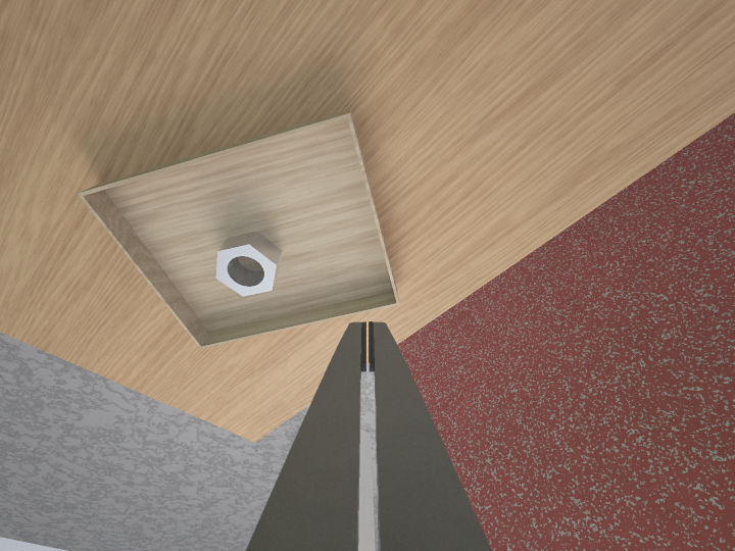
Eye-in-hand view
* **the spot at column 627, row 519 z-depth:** 0.333 m.
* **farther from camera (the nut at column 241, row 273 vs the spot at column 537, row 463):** The spot at column 537, row 463.
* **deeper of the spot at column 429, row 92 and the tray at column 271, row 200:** The tray at column 271, row 200.
